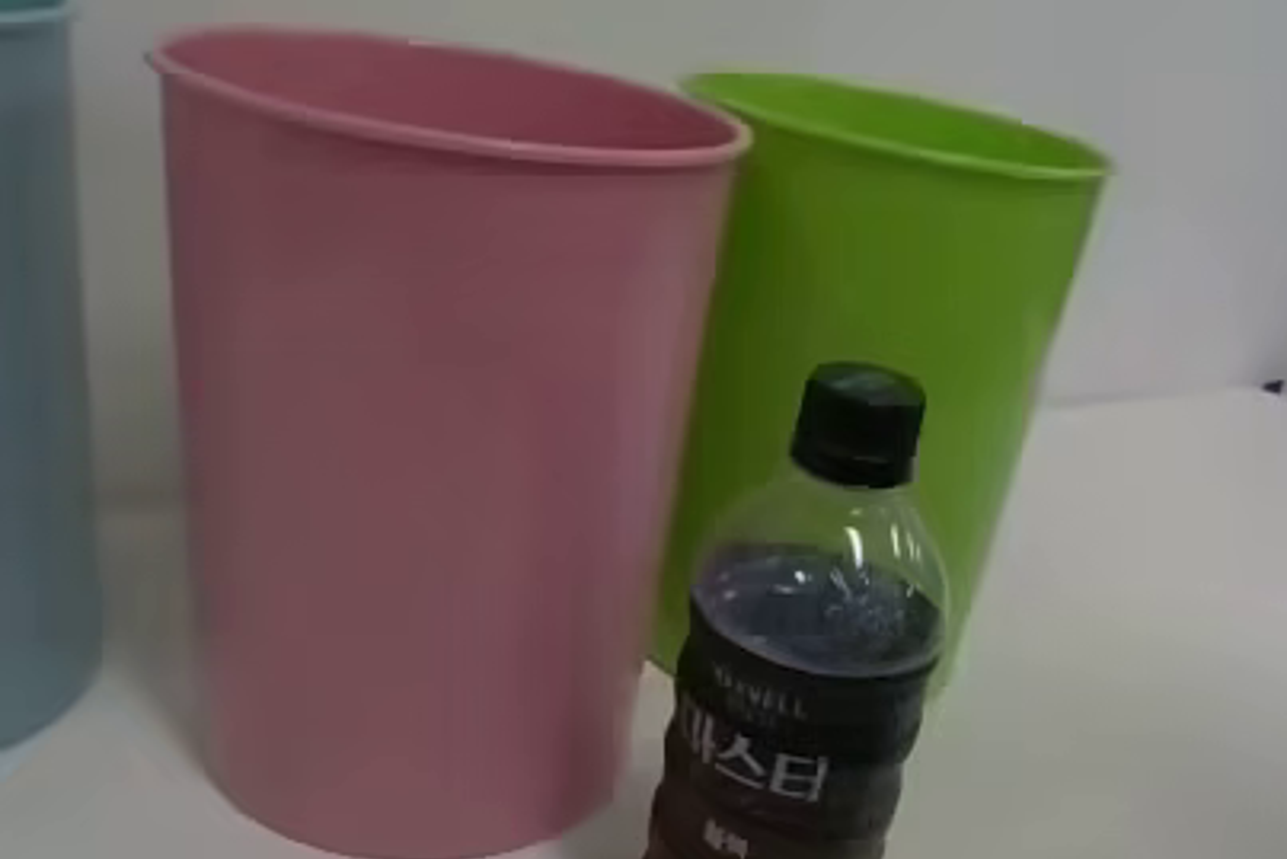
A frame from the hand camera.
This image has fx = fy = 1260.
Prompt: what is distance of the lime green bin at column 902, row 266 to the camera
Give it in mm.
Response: 413

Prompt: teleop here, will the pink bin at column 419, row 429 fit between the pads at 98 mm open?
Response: no

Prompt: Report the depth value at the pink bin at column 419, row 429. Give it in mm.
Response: 321

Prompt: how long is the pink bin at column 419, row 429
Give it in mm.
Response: 263

